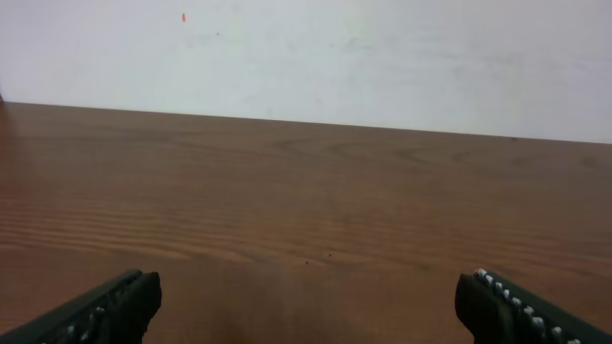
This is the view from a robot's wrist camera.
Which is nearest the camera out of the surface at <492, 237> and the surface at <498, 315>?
The surface at <498, 315> is closest.

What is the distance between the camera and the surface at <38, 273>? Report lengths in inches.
Around 11 inches.

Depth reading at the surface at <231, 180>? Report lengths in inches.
Around 17 inches.

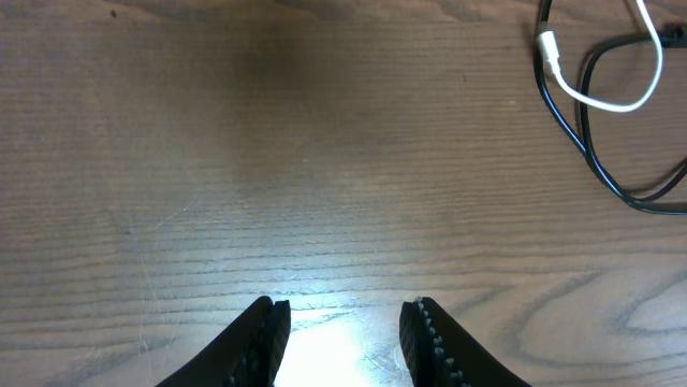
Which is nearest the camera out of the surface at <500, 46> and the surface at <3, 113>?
The surface at <3, 113> is closest.

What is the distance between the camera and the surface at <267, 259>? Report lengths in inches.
Around 8 inches.

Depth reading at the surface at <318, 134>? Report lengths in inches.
Around 8 inches.

